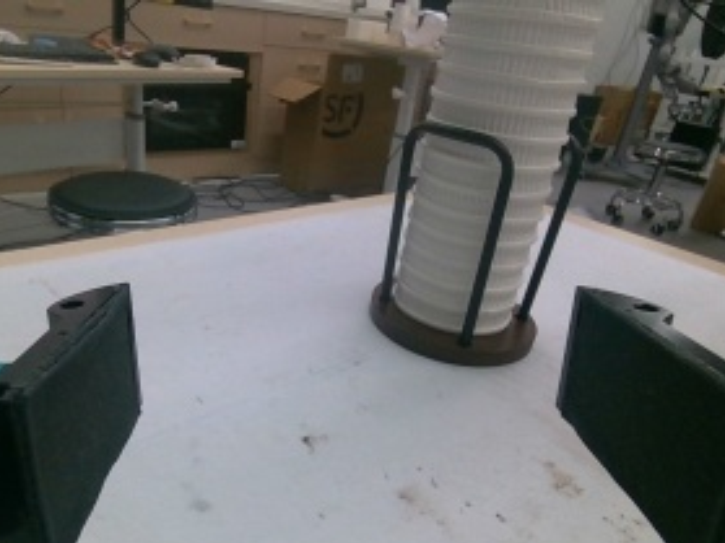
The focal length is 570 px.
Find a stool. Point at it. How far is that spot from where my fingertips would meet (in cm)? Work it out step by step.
Where the fingertips would meet: at (347, 348), depth ~ 11.4 cm
Stool: at (102, 201), depth ~ 117.5 cm
Forward = object depth - fingertip depth = 117.5 - 11.4 = 106.1 cm
Right of the fingertips ~ -42.0 cm
Down from the fingertips ~ -23.7 cm
Total distance = sqrt(forward**2 + right**2 + down**2) = sqrt(106.1**2 + (-42.0)**2 + (-23.7)**2) = 116.5 cm
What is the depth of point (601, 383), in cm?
9.3
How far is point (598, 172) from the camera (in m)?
3.546
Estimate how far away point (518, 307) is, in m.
0.384
